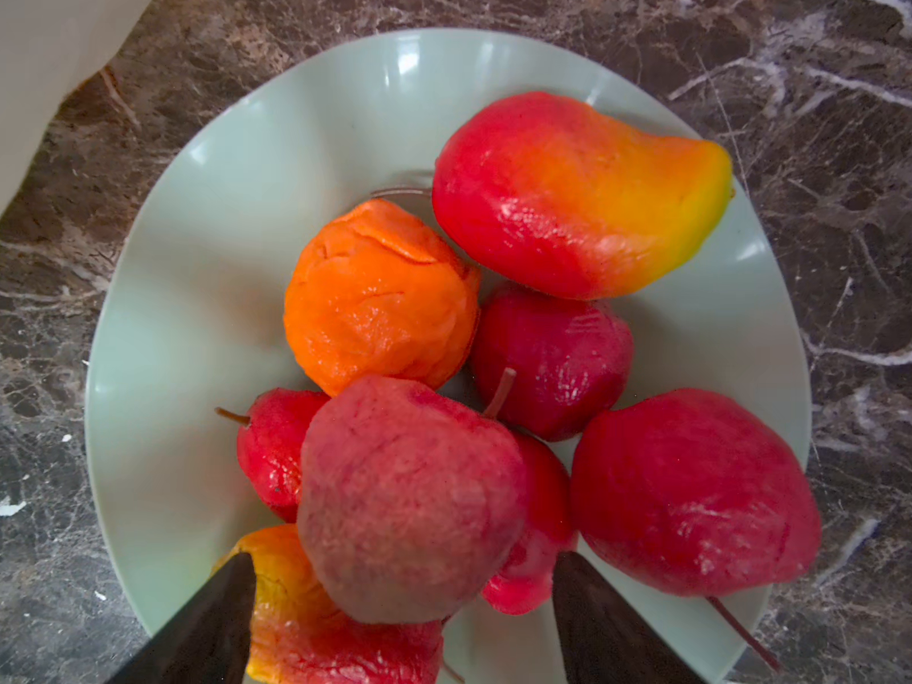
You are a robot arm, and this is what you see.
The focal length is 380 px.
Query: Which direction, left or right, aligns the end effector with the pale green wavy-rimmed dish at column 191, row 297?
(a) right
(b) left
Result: (b) left
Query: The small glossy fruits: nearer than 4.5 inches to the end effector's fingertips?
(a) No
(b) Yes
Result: (b) Yes
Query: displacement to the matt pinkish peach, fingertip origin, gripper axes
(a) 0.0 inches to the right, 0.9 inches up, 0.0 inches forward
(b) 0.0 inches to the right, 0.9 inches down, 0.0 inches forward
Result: (a) 0.0 inches to the right, 0.9 inches up, 0.0 inches forward
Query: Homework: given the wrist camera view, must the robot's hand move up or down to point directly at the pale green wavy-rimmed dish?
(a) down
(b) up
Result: (b) up
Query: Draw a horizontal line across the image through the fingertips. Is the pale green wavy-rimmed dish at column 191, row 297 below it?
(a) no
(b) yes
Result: (a) no
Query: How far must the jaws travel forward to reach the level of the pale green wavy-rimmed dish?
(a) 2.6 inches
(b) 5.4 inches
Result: (a) 2.6 inches
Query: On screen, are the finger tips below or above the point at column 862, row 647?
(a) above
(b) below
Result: (a) above
